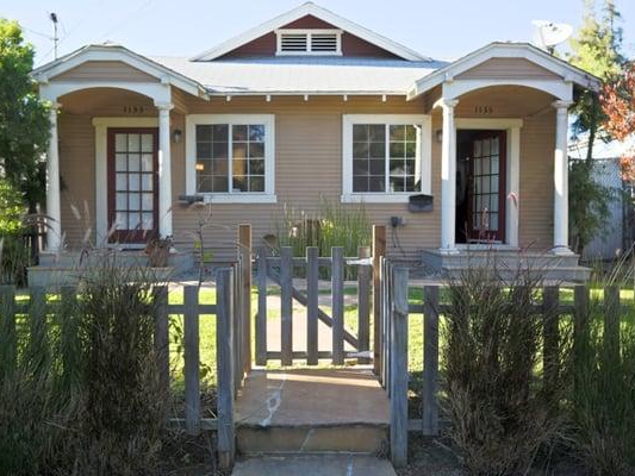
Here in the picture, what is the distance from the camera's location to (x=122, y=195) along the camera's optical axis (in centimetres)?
1236

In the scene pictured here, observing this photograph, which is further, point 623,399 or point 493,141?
point 493,141

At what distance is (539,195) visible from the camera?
40.7ft

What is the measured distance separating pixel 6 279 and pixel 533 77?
859 centimetres

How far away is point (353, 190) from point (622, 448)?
30.8ft

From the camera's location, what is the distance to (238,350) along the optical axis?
3.85 metres

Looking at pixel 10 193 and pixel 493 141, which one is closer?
pixel 10 193

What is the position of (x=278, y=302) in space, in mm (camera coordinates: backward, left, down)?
(-7923, 503, 830)

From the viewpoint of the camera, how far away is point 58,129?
12.1m

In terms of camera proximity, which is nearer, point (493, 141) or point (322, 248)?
point (322, 248)

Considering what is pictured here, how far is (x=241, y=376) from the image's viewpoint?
3969 millimetres

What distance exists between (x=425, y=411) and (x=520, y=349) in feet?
2.14

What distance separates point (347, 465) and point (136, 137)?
10.4m

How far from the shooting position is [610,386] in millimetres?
3027

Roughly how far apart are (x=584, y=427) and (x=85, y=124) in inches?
442

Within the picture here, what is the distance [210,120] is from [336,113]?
8.07 feet

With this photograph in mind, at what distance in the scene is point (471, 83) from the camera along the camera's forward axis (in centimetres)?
1051

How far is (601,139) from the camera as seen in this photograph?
13526mm

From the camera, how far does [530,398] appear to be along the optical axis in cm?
307

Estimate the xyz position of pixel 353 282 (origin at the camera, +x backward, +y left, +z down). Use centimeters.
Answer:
(-997, -57, 72)

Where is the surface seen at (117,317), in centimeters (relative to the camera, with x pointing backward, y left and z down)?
(-292, 94, 37)

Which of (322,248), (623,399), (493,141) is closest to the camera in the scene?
(623,399)

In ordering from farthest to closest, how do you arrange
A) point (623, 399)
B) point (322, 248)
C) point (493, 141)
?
point (493, 141) → point (322, 248) → point (623, 399)
